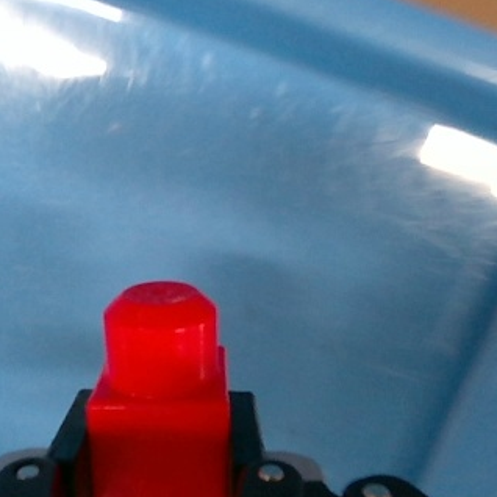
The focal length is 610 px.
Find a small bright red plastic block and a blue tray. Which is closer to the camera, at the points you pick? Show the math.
Small bright red plastic block: pixel (157, 413), depth ≈ 13.0 cm
Blue tray: pixel (52, 96), depth ≈ 19.6 cm
Compare the depths: 13.0 < 19.6
Answer: small bright red plastic block
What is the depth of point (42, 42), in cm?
19.2
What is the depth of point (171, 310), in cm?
13.5
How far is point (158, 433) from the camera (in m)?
0.131
